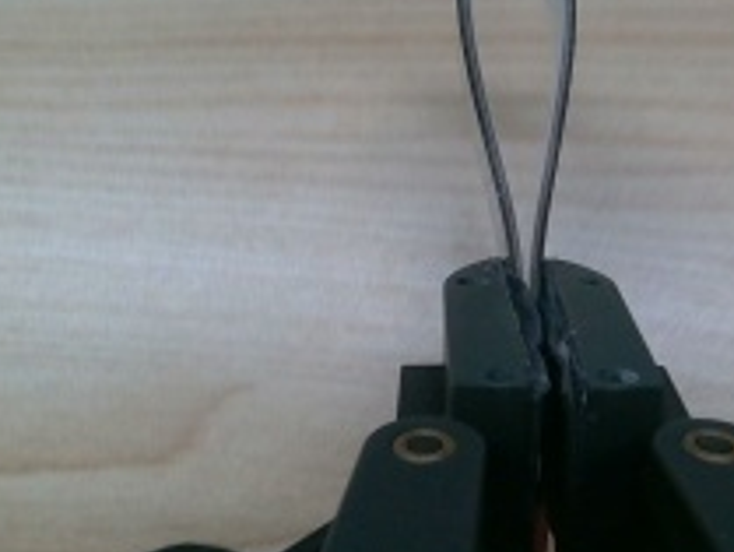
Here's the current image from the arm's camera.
Prompt: i need the depth for the point at x=321, y=448
Answer in centimetres.
Response: 12.5

Prompt: Give a pixel on the light wooden table, and its distance along the optical axis in centimetres. Not visible? Then just say 'None'.
Response: x=71, y=216, 14.1 cm

Prompt: I'm wondering how far the point at x=612, y=29 is from the point at x=472, y=458. Answer in centimetres.
Response: 9.9

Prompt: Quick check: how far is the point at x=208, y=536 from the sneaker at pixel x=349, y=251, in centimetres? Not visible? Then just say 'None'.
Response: None

